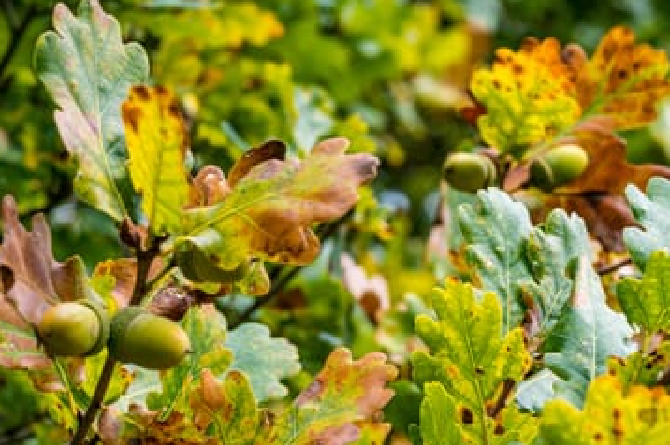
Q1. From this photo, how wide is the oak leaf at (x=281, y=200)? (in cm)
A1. The oak leaf at (x=281, y=200): about 3.9 centimetres.

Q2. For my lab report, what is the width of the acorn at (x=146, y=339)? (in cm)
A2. 1.6 centimetres

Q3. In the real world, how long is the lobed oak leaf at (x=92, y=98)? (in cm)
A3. About 6.8 centimetres.

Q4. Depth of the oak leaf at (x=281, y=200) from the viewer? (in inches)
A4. Estimated at 21.3 inches.

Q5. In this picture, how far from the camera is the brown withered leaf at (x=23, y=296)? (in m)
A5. The camera is 0.543 metres from the brown withered leaf at (x=23, y=296).

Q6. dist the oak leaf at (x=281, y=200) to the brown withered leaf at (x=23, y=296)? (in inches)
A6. That's roughly 3.3 inches.

